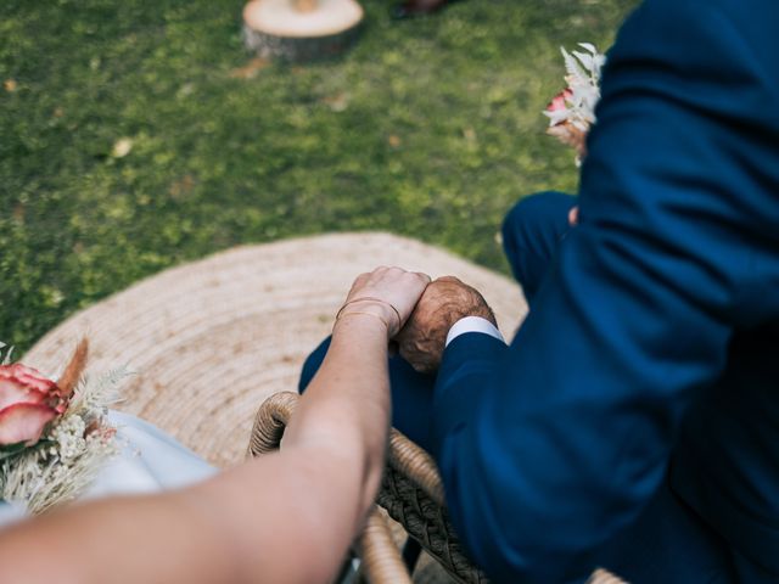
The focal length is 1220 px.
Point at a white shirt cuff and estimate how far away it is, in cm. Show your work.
Position in the image: (472, 327)
Opposite edges: (449, 329), (497, 329)
Apparent size = 497 − 449 = 48 px
True size ≈ 5.2 cm
Distance from the camera = focal length × true size ÷ apparent size = 1220 × 5.2 ÷ 48 = 132.2 cm
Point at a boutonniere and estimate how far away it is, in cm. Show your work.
Position in the image: (577, 99)
Opposite edges: (577, 164), (587, 43)
Apparent size = √((587 − 577)² + (164 − 43)²) = 121 px
True size ≈ 14.2 cm
Distance from the camera = focal length × true size ÷ apparent size = 1220 × 14.2 ÷ 121 = 143.2 cm
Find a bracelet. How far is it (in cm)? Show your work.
Position in the image: (373, 299)
Opposite edges: (343, 304), (399, 313)
Apparent size = √((399 − 343)² + (313 − 304)²) = 57 px
True size ≈ 6.2 cm
Distance from the camera = focal length × true size ÷ apparent size = 1220 × 6.2 ÷ 57 = 132.7 cm
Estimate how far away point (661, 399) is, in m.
1.02
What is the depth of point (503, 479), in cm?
105.4
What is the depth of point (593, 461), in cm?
103.5
